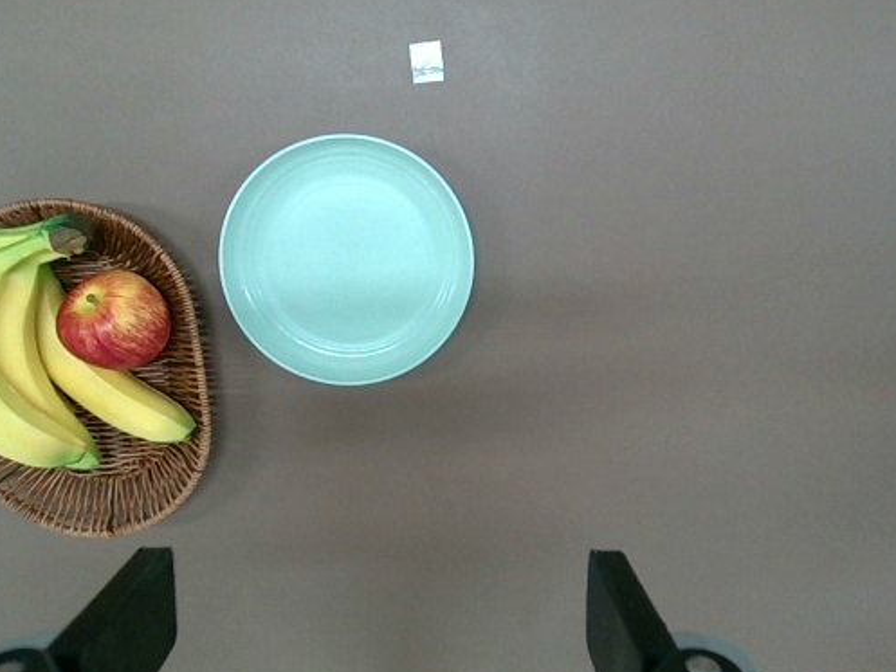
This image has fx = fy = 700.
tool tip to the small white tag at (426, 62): 449 millimetres
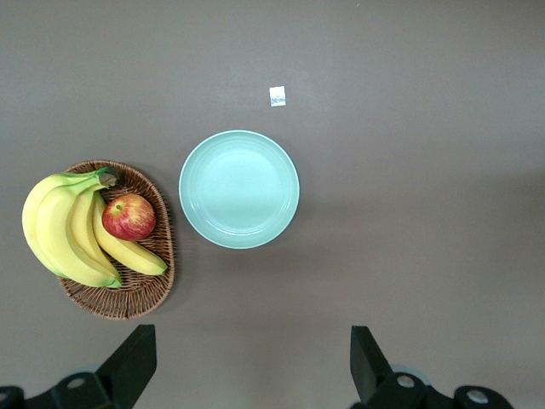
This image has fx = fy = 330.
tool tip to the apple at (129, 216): 401 millimetres
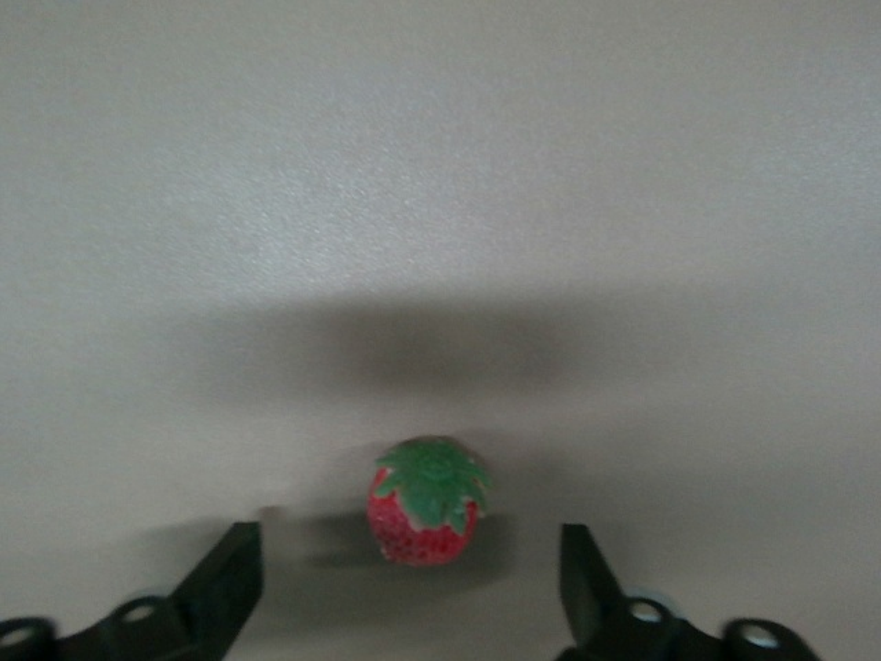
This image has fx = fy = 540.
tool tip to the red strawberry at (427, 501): 31 millimetres
